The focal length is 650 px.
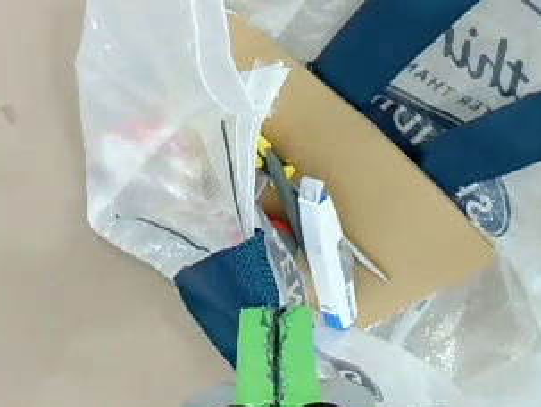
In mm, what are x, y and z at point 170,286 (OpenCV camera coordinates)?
(-66, 55, 424)

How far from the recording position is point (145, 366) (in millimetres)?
425

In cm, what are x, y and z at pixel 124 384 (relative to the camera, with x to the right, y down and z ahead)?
(-9.9, 12.4, 42.2)

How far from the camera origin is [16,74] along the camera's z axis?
0.386 metres

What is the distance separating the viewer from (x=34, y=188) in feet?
1.299

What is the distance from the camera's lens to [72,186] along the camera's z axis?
1.317 feet

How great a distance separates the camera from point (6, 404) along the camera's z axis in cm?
40.3

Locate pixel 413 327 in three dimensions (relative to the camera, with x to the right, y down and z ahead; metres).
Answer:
(0.100, 0.087, 0.439)

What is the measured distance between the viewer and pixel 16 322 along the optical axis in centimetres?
40.0

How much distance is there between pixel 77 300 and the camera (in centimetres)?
41.0

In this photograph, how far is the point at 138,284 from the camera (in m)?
0.418

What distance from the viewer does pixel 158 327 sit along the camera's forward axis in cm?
42.4
